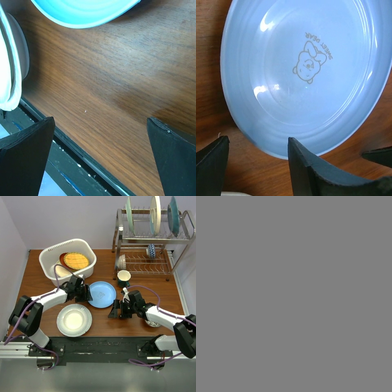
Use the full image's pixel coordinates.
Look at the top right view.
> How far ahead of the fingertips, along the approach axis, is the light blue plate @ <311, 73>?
Still 7.4 cm.
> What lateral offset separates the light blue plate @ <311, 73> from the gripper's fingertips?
About 5.4 cm to the right, I think.
